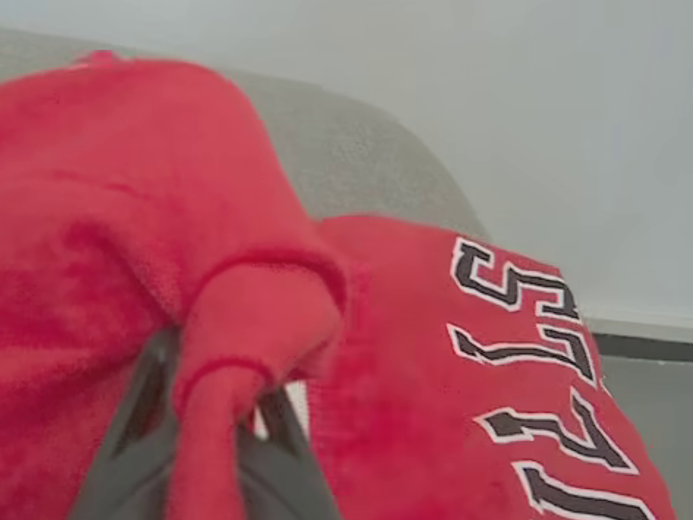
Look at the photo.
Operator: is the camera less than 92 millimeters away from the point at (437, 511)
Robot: No
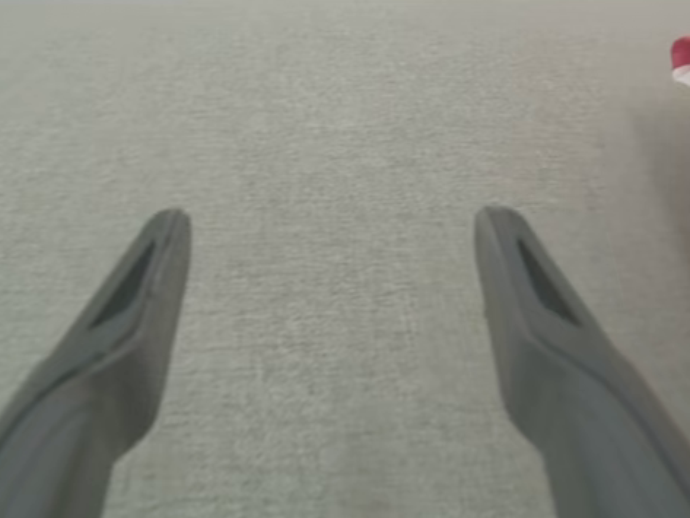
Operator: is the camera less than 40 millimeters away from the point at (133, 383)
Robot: No
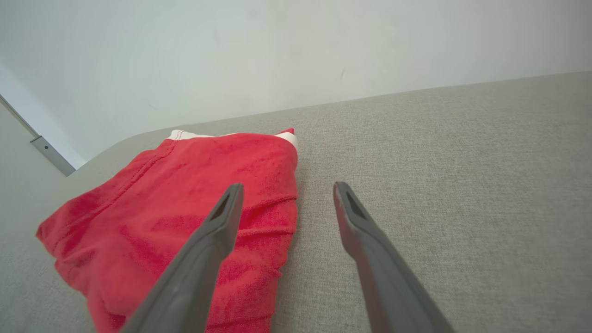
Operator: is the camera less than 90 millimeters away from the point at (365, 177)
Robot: No
